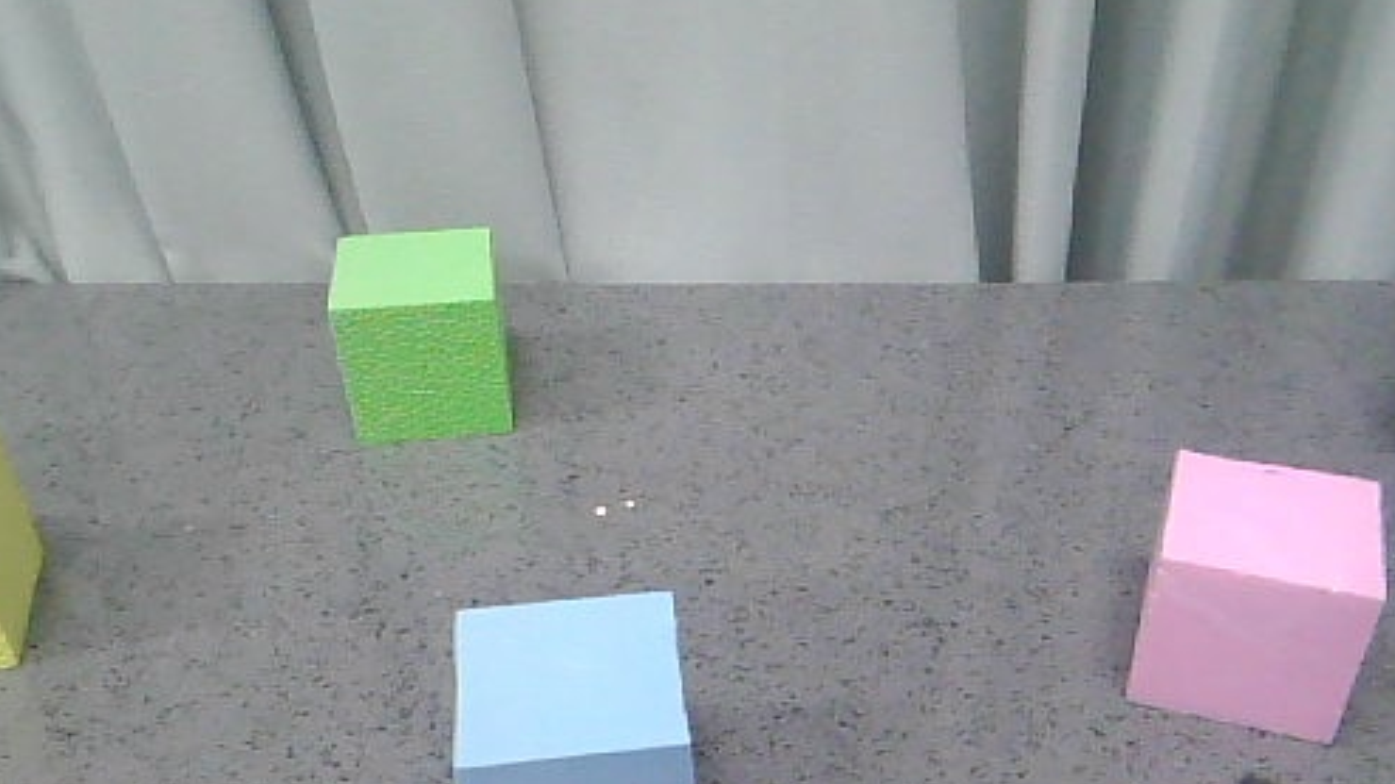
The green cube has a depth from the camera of 51.9cm.
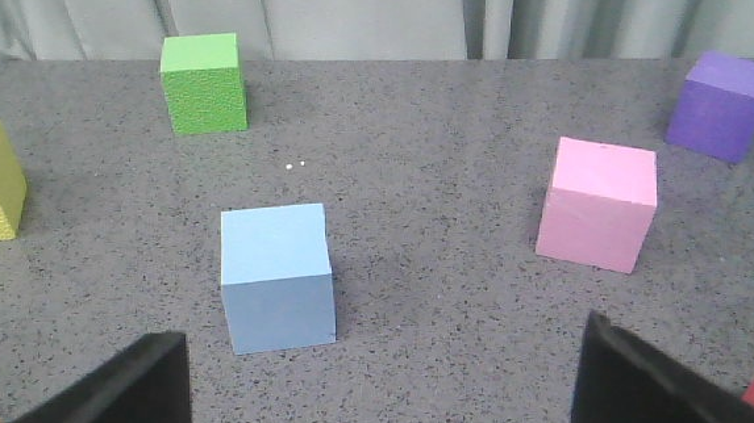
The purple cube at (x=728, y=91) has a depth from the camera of 49.3cm.
